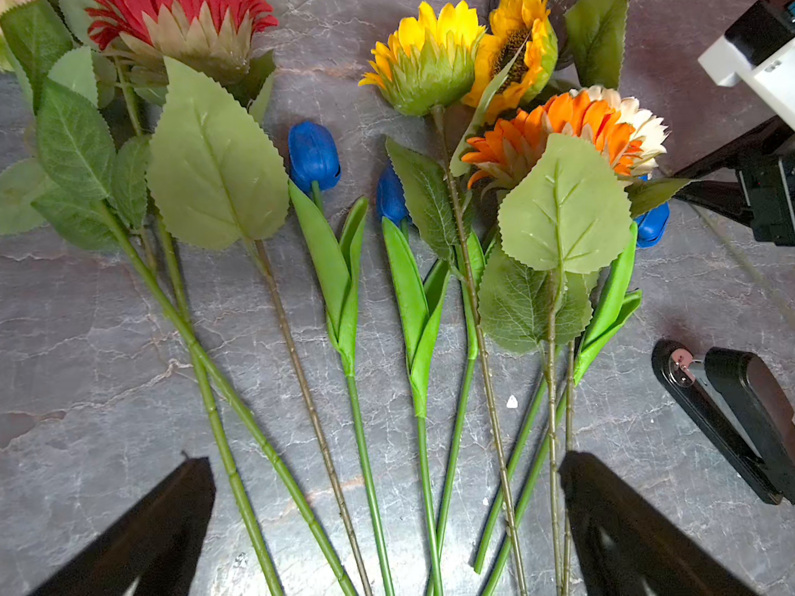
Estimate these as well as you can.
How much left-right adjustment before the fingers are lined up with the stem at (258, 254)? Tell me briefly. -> Around 82 mm left.
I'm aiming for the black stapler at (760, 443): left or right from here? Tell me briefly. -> right
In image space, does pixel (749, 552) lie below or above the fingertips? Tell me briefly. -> In the picture, pixel (749, 552) is below the fingertips.
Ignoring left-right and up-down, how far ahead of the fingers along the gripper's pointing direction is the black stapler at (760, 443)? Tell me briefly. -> 126 mm or so.
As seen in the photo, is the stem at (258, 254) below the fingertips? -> No.
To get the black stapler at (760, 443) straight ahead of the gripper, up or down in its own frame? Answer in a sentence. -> You'd move down.
